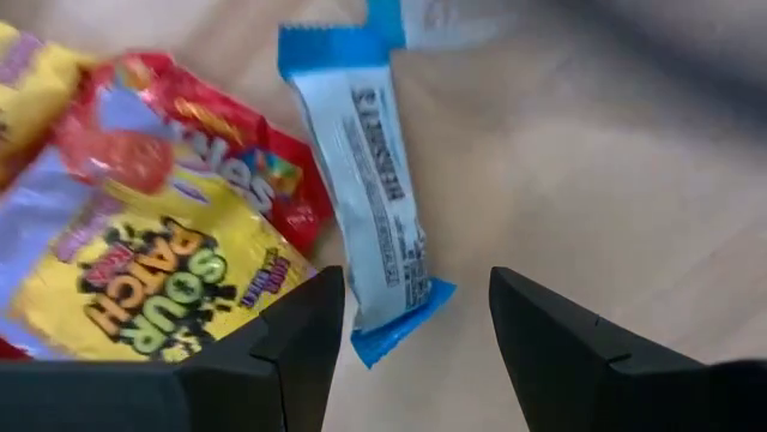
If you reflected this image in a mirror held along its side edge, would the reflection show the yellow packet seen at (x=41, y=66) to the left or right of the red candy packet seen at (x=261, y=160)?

Right

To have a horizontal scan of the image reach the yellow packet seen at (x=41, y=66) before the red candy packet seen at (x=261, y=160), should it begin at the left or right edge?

Left

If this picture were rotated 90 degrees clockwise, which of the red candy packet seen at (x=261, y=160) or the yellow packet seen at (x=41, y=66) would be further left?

The red candy packet

